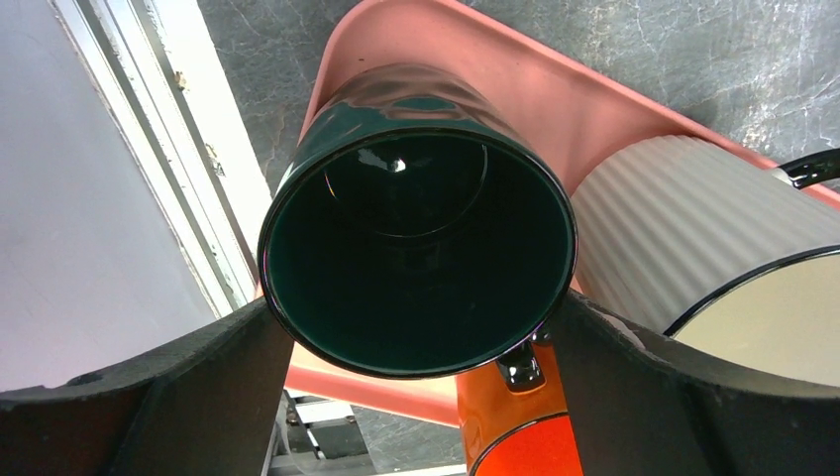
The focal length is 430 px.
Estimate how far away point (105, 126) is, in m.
0.216
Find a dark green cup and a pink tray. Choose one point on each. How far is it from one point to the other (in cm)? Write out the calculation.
Dark green cup: at (418, 242), depth ≈ 18.8 cm
Pink tray: at (576, 114), depth ≈ 18.5 cm
Offset in the image plane ≈ 8.8 cm
Depth offset = 18.8 - 18.5 = 0.3 cm
Straight-line distance = √(offset in the image plane² + depth offset²) = √(8.8² + 0.3²) = 8.8 cm
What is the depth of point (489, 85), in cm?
17.6
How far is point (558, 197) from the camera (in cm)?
11.3
